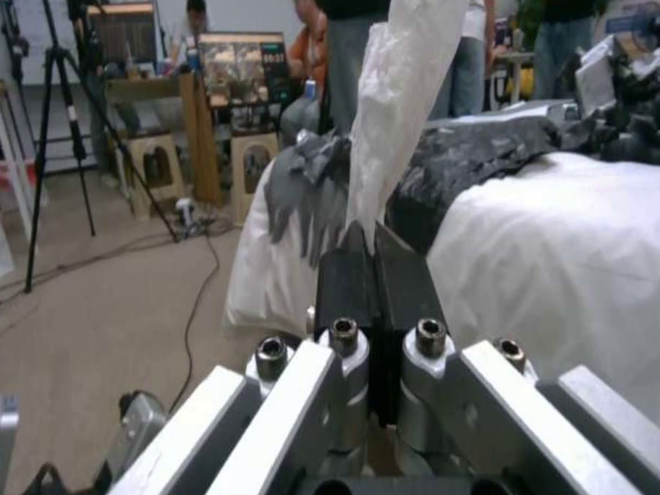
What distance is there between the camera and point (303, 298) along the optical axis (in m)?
0.646

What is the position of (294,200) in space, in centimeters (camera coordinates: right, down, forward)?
(-6.5, -6.6, 65.6)

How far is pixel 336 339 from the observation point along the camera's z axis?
0.295 ft

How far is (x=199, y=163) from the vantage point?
94.52 inches

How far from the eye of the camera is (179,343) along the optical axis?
1.140 metres

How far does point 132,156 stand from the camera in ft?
7.008

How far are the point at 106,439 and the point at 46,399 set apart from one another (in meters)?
0.275

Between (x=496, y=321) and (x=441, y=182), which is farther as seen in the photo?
(x=441, y=182)

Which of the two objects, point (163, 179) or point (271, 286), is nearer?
point (271, 286)

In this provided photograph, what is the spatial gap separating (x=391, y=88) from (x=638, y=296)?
0.272 metres

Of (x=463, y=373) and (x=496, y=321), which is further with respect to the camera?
(x=496, y=321)

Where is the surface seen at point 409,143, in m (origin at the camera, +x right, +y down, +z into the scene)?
(0.029, -0.029, 0.129)

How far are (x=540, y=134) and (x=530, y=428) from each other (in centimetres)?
58.0

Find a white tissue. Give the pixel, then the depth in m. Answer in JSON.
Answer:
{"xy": [398, 92], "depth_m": 0.125}

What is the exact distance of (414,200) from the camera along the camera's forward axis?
0.441 m

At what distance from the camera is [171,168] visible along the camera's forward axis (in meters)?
2.328

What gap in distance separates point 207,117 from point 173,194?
1.453 feet

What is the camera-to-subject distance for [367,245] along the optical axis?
12.7cm
